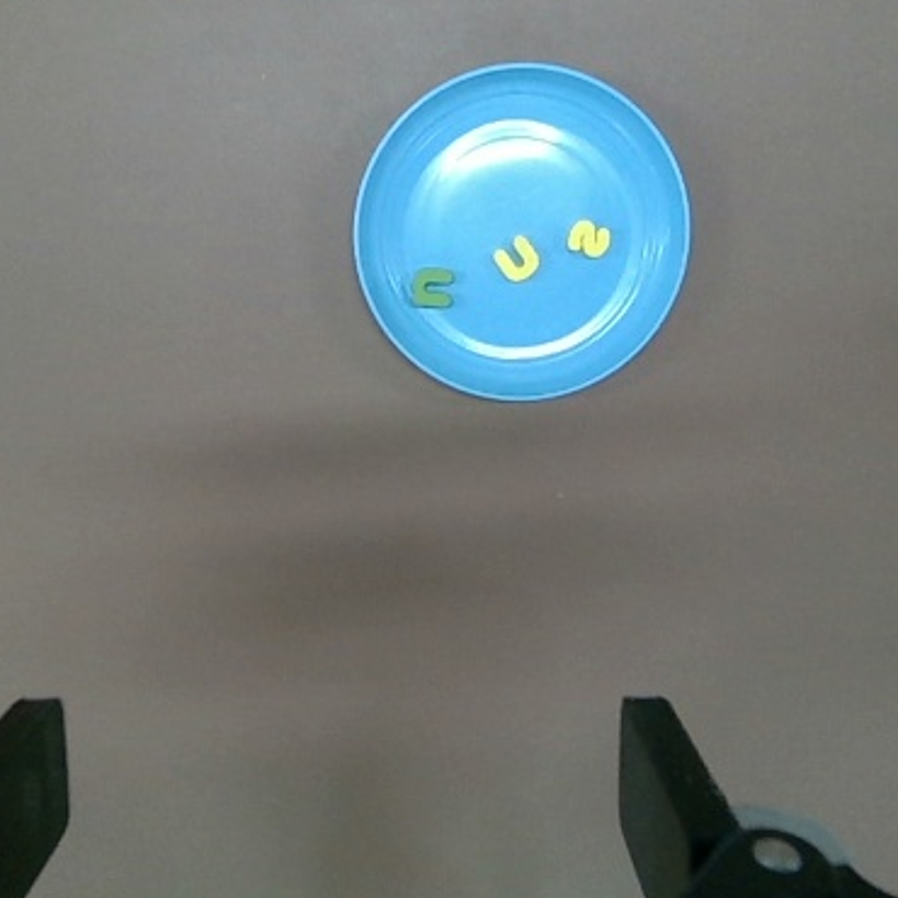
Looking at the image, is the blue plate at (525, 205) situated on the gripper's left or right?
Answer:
Right.
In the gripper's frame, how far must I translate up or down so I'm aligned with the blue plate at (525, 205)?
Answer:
Up: 0.121 m.
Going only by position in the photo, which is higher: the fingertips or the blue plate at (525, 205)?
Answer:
The blue plate at (525, 205).
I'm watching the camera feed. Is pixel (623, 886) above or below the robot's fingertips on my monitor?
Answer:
Below.
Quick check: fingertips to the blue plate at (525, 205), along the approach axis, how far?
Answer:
0.415 m.
